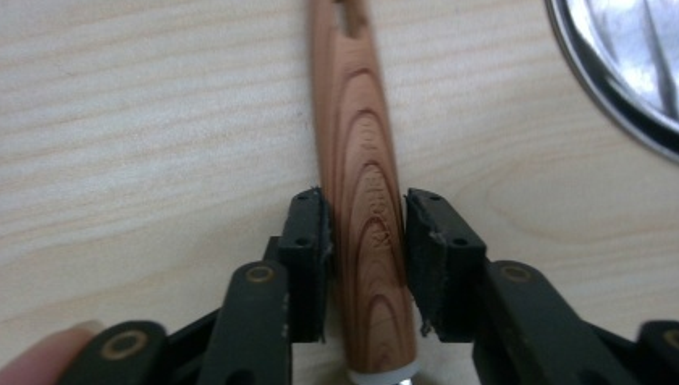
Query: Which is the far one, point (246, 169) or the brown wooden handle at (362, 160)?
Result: point (246, 169)
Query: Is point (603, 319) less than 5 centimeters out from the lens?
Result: no
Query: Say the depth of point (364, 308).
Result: 9.1 centimeters
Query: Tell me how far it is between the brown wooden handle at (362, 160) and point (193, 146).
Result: 5.9 centimeters
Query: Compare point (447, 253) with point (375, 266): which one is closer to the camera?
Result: point (447, 253)
